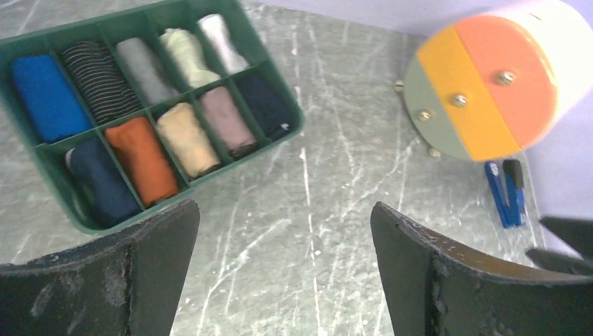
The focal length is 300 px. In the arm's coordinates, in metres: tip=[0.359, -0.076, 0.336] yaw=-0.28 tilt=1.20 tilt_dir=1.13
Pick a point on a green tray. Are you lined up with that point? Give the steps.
Green tray: pixel (140, 22)
Spot straight below the gripper: (207, 238)
Gap right in the picture: about -0.119 m
Gap up in the picture: about 0.272 m
Picture right, in the arm's axes = (cos(yaw), sin(yaw)) = (cos(-0.28), sin(-0.28)) = (0.961, -0.276)
Picture up, in the arm's axes = (-sin(yaw), cos(yaw)) = (0.276, 0.961)
Move = gap right * picture right + gap up * picture up = -0.119 * (0.961, -0.276) + 0.272 * (0.276, 0.961) = (-0.039, 0.294) m
Target = tip + move = (0.359, -0.076) + (-0.039, 0.294) = (0.320, 0.218) m
Distance to move = sqrt((-0.039)^2 + 0.294^2) = 0.297 m
Lined up (within 0.02 m)? 0.297 >= 0.02, so no
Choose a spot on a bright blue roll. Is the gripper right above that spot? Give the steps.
Bright blue roll: pixel (60, 120)
Spot straight below the gripper: (207, 238)
Gap right in the picture: about -0.183 m
Gap up in the picture: about 0.122 m
Picture right, in the arm's axes = (cos(yaw), sin(yaw)) = (cos(-0.28), sin(-0.28)) = (0.961, -0.276)
Picture up, in the arm's axes = (-sin(yaw), cos(yaw)) = (0.276, 0.961)
Move = gap right * picture right + gap up * picture up = -0.183 * (0.961, -0.276) + 0.122 * (0.276, 0.961) = (-0.142, 0.168) m
Target = tip + move = (0.359, -0.076) + (-0.142, 0.168) = (0.217, 0.092) m
Distance to move = sqrt((-0.142)^2 + 0.168^2) = 0.220 m
Lined up (within 0.02 m)? 0.220 >= 0.02, so no
